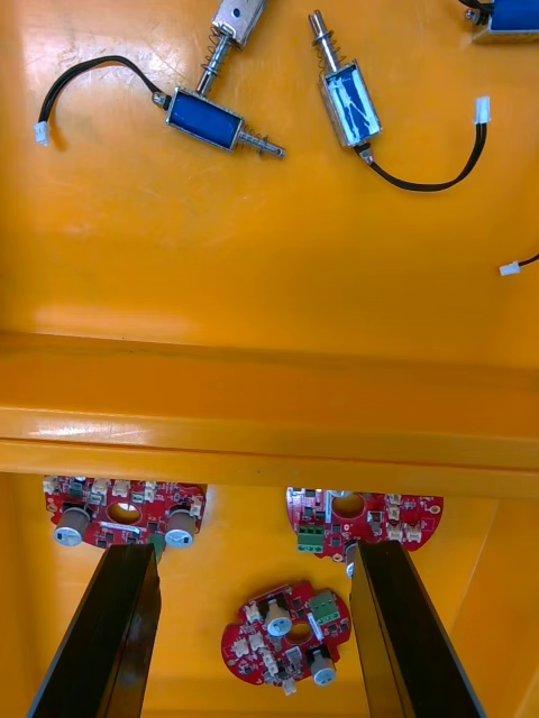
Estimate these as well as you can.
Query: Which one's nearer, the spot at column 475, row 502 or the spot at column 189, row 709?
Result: The spot at column 475, row 502
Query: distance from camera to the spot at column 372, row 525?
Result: About 265mm
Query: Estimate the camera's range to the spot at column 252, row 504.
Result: About 269mm
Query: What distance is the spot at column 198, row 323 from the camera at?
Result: About 226mm
